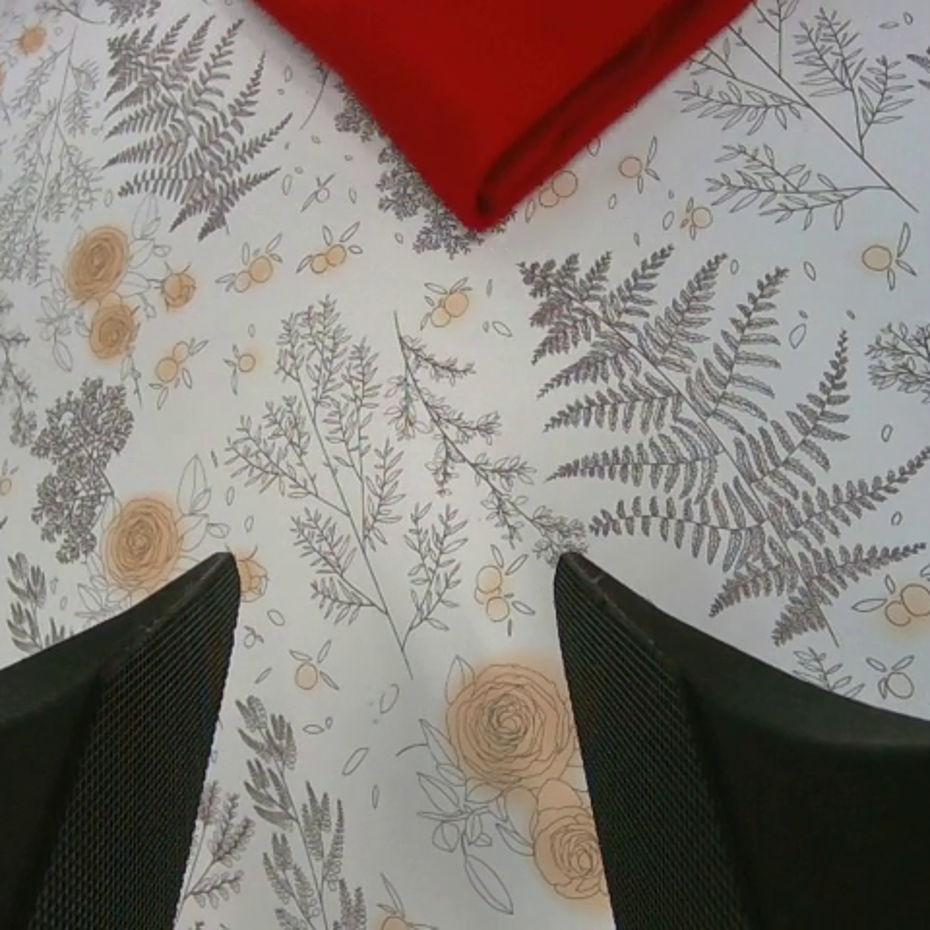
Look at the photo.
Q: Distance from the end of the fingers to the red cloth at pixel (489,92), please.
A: 0.211m
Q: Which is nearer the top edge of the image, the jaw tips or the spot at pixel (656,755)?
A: the jaw tips
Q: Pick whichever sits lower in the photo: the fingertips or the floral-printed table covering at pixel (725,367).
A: the fingertips
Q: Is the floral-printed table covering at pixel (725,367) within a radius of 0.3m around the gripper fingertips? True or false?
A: true
